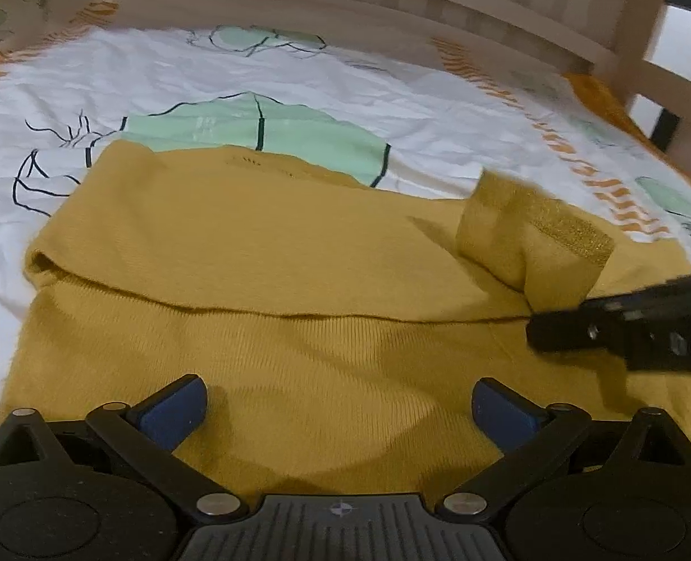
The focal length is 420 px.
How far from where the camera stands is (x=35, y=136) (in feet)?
0.882

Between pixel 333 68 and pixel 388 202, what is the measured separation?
365mm

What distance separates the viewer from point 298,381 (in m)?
0.146

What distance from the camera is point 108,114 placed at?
1.065 ft

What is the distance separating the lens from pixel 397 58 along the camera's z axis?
0.751m

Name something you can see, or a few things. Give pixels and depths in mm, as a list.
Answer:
- white sheet [175,73]: 434 mm
- mustard sweater [255,269]: 190 mm

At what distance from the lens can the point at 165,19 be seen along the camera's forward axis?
2.352 ft

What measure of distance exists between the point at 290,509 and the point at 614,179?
0.579m

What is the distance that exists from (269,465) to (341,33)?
0.911 m

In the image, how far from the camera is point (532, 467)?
69mm

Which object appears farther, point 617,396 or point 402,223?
point 402,223

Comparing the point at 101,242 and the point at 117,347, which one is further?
the point at 101,242

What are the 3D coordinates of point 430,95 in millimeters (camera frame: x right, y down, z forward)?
(121, -265, 547)

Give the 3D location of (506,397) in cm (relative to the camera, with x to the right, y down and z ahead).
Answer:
(4.6, 3.3, 10.9)

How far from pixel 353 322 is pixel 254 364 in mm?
49

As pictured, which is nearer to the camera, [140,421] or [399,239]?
[140,421]

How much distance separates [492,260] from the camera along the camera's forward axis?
210 millimetres

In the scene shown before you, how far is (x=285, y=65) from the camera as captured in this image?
524mm
